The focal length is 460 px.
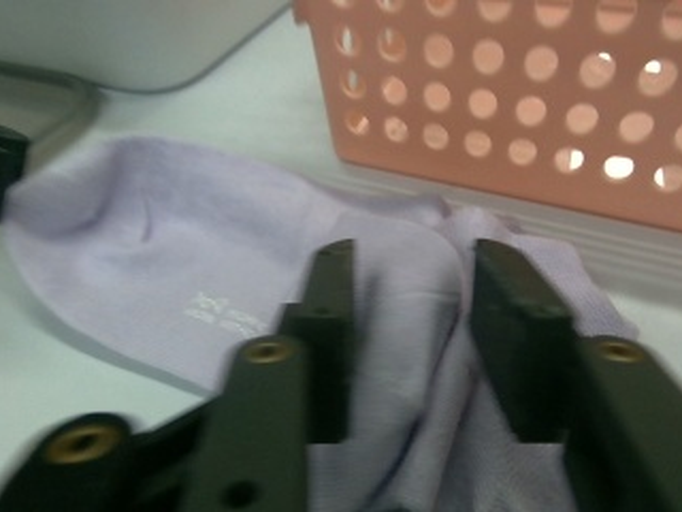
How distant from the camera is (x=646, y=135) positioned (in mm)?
126

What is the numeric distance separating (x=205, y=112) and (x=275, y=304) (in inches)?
5.31

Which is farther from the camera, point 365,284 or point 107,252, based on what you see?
point 107,252

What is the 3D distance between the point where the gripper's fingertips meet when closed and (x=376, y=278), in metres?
0.010

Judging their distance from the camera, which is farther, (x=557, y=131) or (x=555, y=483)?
(x=557, y=131)

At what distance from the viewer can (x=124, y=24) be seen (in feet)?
0.708

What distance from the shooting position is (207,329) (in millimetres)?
129

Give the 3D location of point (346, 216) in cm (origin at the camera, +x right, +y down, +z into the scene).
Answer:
(0.2, -1.3, 14.9)

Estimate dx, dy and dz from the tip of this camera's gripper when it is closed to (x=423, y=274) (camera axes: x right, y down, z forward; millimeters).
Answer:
(2, -2, 1)

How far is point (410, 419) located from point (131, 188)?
0.128 meters

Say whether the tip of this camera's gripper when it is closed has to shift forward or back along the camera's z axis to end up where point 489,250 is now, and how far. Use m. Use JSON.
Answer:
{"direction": "back", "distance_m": 0.018}

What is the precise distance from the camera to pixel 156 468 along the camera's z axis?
0.059 m

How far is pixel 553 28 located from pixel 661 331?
8.9cm

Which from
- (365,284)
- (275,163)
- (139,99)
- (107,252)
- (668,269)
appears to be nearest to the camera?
(365,284)

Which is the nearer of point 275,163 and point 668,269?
point 668,269

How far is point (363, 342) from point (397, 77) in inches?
3.60

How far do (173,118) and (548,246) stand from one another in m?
0.183

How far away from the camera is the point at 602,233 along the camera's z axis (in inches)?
5.90

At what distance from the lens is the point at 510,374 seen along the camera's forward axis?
73mm

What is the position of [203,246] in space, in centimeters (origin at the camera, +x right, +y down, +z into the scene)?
(-4.6, -0.3, 15.9)

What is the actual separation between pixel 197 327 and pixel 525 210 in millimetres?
115

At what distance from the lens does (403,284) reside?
4.34 inches

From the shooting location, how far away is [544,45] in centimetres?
12.1

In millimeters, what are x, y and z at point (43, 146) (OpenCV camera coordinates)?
(-130, -48, 214)

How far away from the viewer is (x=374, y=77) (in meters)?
0.152

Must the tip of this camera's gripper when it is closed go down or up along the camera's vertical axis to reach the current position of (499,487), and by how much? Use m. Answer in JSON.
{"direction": "down", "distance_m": 0.037}

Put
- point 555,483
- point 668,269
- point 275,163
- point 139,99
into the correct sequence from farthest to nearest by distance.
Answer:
point 139,99, point 275,163, point 668,269, point 555,483
